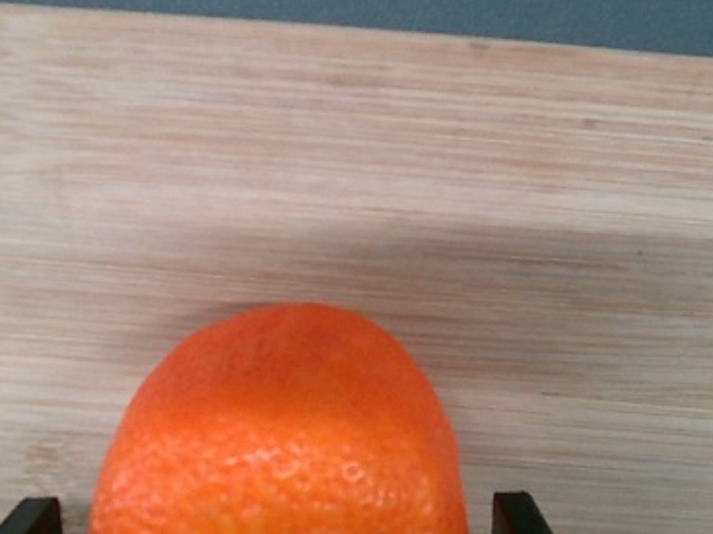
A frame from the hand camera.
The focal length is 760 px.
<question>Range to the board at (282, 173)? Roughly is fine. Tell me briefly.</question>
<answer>Around 6 in.</answer>
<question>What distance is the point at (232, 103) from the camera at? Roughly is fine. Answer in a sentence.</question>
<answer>The camera is 6 in from the point at (232, 103).</answer>
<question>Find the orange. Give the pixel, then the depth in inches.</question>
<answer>(278, 505), 4 in</answer>
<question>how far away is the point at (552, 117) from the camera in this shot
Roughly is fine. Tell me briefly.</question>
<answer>Maybe 6 in.</answer>
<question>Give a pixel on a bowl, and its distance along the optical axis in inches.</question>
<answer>I can't spot any bowl.</answer>
